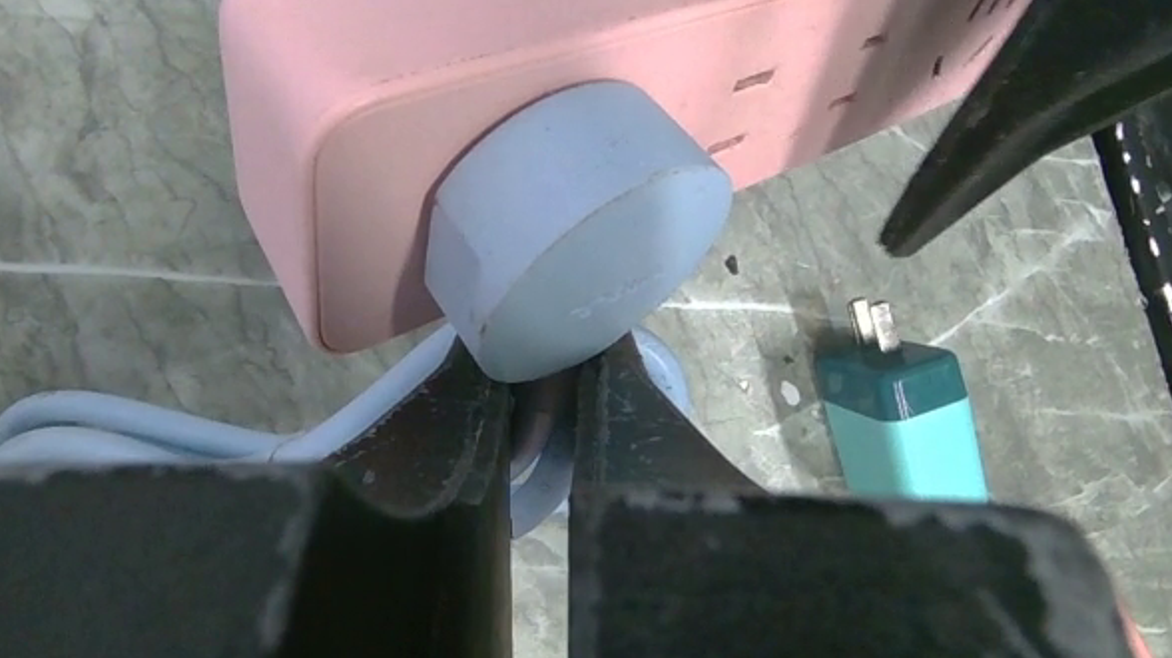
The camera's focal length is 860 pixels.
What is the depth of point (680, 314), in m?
0.257
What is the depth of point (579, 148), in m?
0.089
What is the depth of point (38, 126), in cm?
22.1
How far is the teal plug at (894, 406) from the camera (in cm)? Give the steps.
True size ≈ 4.0 cm
Edges: (830, 424), (963, 388)
Apparent size = √((963 − 830)² + (424 − 388)²) = 138 px
Depth = focal length × true size ÷ apparent size = 860 × 4.0 ÷ 138 = 24.9 cm
